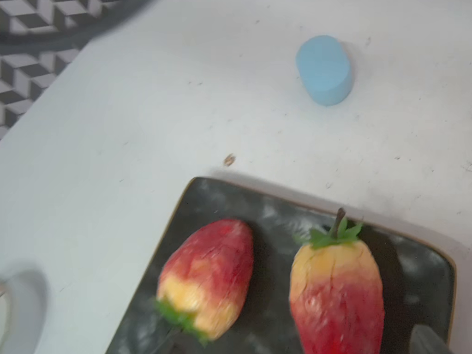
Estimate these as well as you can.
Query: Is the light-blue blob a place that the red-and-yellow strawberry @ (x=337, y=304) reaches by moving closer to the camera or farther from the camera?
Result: farther
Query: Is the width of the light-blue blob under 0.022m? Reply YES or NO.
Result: NO
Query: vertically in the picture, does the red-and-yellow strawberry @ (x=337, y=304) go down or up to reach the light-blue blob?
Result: up
